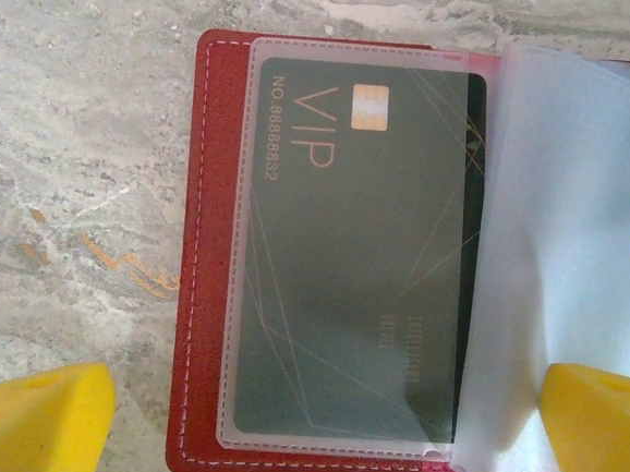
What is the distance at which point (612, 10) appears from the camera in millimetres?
113

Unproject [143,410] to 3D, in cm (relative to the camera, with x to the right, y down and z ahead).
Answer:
(-4.1, 4.2, 10.3)

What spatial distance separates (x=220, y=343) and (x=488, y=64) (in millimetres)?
94

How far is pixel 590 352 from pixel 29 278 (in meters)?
0.133

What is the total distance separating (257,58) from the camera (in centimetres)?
10.5

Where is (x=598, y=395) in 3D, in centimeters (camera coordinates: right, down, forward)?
(5.0, 2.8, 7.4)

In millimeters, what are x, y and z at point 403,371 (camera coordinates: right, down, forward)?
(20, 31, 98)

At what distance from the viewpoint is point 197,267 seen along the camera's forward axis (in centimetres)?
10.3

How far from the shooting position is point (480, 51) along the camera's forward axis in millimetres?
112

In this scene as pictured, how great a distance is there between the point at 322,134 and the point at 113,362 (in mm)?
74

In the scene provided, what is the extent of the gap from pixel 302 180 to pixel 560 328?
0.067m

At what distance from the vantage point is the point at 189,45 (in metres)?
0.112

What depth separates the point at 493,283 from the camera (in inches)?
3.76

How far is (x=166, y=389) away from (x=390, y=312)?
57 millimetres

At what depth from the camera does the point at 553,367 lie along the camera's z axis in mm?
90

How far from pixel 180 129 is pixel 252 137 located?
0.021m

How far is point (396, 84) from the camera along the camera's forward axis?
0.341 feet

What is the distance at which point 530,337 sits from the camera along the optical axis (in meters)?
0.093
